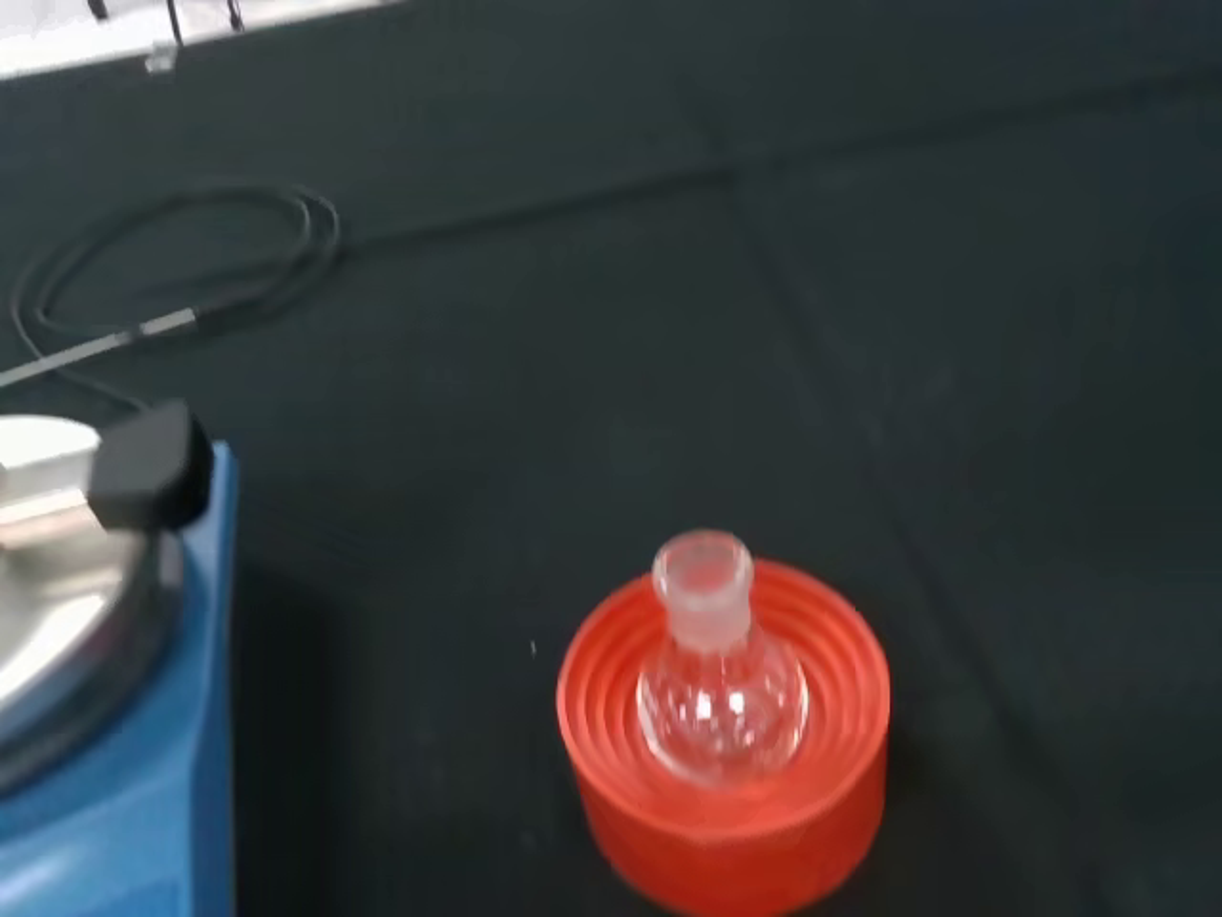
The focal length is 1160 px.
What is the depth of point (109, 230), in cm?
66.6
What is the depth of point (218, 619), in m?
0.366
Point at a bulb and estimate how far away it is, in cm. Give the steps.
Pixel: (722, 698)
Edges: (723, 533), (723, 784)
Size in pixels = 784 - 533 = 251 px
True size: about 7.2 cm
Distance from the camera = focal length * true size / size in pixels = 1160 * 7.2 / 251 = 33.3 cm
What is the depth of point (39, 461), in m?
0.348
